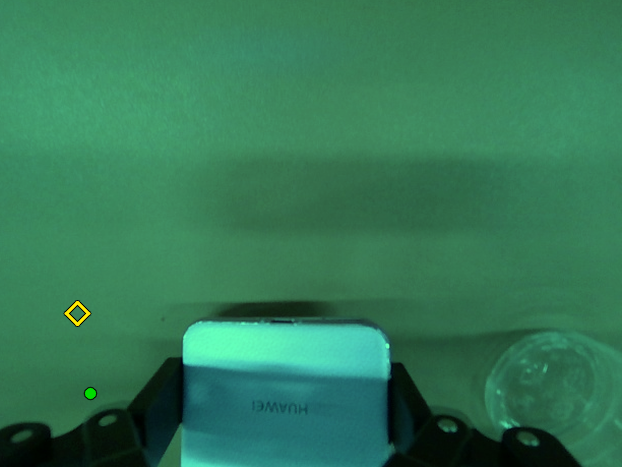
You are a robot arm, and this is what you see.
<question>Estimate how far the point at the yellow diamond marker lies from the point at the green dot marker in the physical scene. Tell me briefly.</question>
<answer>About 1.4 inches.</answer>
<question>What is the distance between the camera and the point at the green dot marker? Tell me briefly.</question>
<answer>Maybe 6.7 inches.</answer>
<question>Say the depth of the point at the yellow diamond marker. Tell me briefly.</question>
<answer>Depth: 6.4 inches.</answer>
